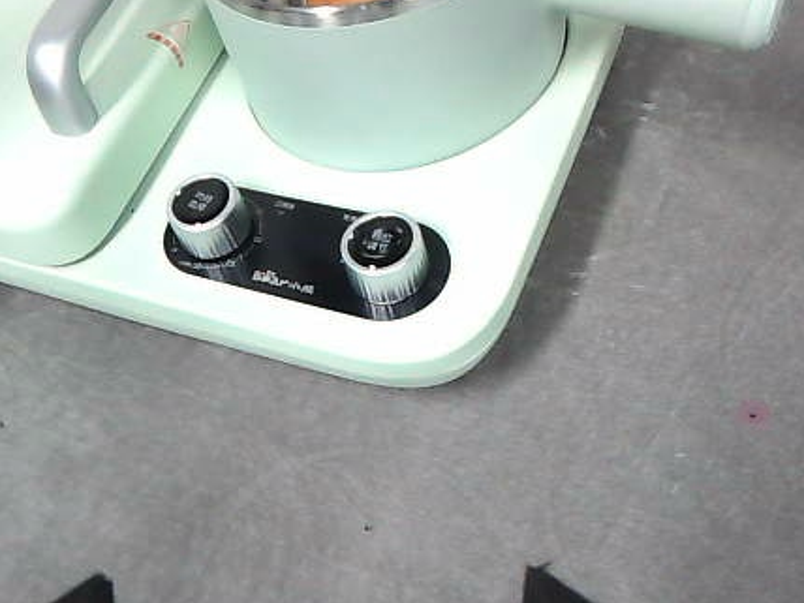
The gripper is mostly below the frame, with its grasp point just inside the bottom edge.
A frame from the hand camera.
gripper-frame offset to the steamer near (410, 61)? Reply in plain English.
Using the gripper's own axes, the move from the fingertips to the steamer near (410, 61) is 36 mm to the right, 75 mm up and 243 mm forward.
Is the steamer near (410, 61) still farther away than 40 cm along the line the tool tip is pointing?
No.
